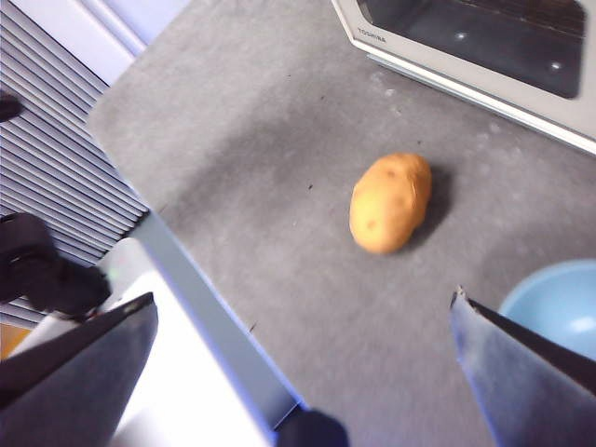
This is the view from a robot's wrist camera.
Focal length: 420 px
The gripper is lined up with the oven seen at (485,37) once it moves 137 millimetres to the right and 87 millimetres up.
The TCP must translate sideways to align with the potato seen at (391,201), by 73 millimetres to the right.
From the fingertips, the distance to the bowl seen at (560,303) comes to 239 millimetres.
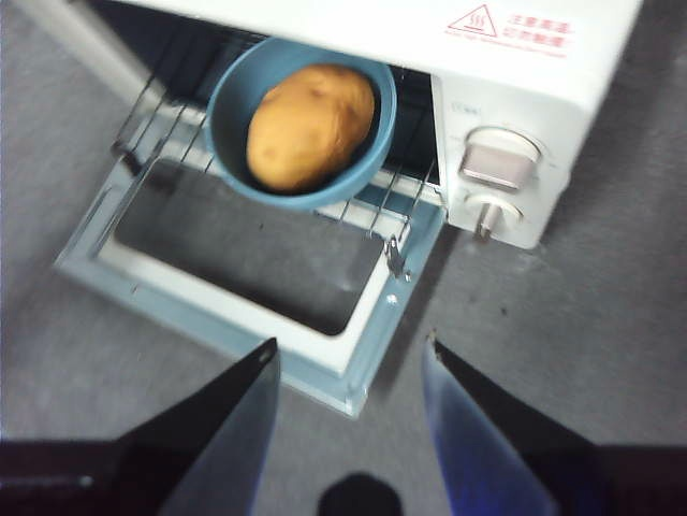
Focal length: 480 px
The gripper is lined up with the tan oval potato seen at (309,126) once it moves 24 millimetres to the left and 42 millimetres up.
